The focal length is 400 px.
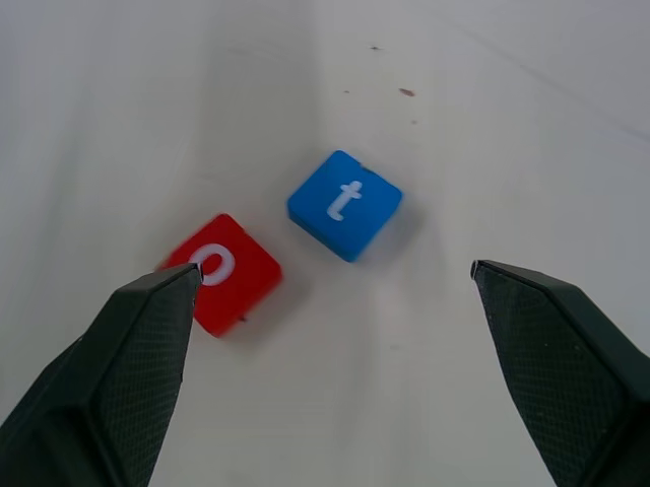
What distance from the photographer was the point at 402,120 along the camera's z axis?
0.185 meters

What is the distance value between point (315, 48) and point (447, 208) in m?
0.106

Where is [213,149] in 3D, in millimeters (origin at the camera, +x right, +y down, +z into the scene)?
(-47, -42, 177)

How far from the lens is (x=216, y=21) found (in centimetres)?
21.0

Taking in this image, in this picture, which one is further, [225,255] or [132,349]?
[225,255]

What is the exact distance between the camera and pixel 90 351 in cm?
6.2

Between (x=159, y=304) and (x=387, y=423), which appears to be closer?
(x=159, y=304)

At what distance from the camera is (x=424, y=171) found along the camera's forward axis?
0.177 meters

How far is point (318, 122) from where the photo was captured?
0.183m

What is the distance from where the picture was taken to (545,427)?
2.89 inches

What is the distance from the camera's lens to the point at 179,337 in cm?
8.9

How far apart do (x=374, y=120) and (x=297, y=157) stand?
0.136ft

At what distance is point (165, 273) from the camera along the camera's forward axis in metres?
0.093

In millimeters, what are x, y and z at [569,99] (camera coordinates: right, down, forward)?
(121, -69, 191)

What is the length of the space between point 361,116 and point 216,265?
96mm

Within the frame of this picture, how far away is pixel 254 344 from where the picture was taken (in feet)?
0.490

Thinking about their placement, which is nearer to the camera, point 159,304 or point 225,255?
point 159,304

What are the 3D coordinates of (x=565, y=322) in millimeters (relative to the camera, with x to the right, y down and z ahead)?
(42, 14, 68)

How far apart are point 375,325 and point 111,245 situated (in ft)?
0.357

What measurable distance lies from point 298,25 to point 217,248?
13.3 centimetres
